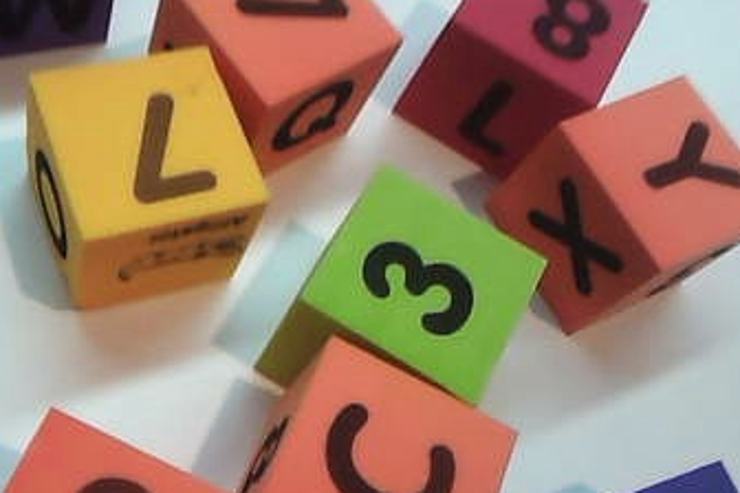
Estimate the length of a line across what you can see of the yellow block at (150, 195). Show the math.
Physical span ~ 6.4 cm
Opposite edges: (121, 62), (171, 288)
Span in the image = sqrt((171 - 121)**2 + (288 - 62)**2) = 231 px
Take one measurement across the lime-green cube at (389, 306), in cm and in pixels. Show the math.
Physical span ~ 5.0 cm
Opposite edges: (318, 264), (491, 368)
Span in the image = sqrt((491 - 318)**2 + (368 - 264)**2) = 202 px
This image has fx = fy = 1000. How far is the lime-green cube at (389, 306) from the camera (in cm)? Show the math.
Depth = focal length * physical span / span in the image = 1000 * 5.0 / 202 = 24.8 cm
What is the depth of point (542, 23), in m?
0.30
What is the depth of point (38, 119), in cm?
25.6
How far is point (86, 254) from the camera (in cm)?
24.7
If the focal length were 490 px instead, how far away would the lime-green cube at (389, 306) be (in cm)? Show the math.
Depth = focal length * physical span / span in the image = 490 * 5.0 / 202 = 12.1 cm
